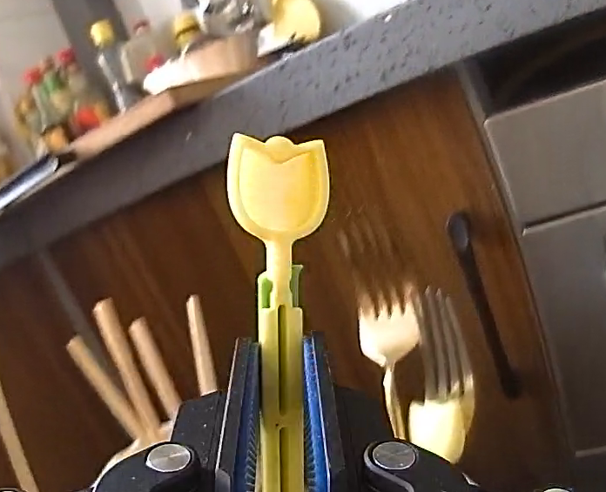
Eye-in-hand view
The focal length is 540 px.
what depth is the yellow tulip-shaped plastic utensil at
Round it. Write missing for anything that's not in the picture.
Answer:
12 centimeters
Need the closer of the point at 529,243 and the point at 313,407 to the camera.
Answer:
the point at 313,407
